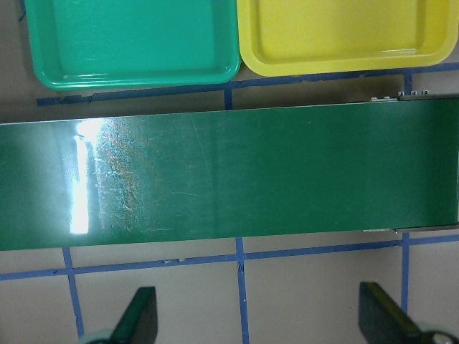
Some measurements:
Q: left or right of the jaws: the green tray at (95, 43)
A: Left
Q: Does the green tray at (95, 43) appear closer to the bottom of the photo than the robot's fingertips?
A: No
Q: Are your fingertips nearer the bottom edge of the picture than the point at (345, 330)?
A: No
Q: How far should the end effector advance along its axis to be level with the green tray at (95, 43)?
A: 27.8 cm
